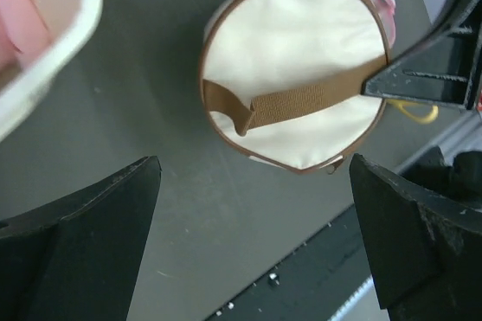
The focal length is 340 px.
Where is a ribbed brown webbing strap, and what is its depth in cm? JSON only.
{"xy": [279, 106], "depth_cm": 27.1}
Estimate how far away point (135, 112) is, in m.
0.374
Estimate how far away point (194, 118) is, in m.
0.412
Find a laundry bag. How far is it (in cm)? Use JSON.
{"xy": [293, 46], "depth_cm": 27.2}
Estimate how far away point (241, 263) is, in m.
0.421
